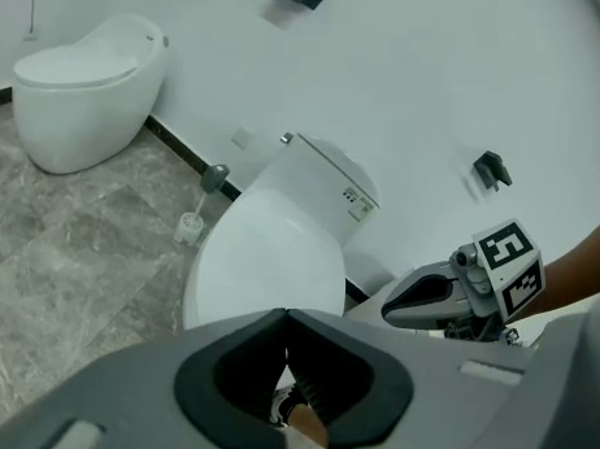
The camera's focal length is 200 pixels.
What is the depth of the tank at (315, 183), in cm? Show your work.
Real size ~ 38.6 cm
Endpoints: (271, 160), (374, 215)
Apparent size = sqrt((374 - 271)**2 + (215 - 160)**2) = 117 px
Depth = focal length * real size / apparent size = 200 * 38.6 / 117 = 66.0 cm
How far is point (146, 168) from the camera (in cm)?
89.2
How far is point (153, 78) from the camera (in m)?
0.67
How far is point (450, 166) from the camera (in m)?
0.74
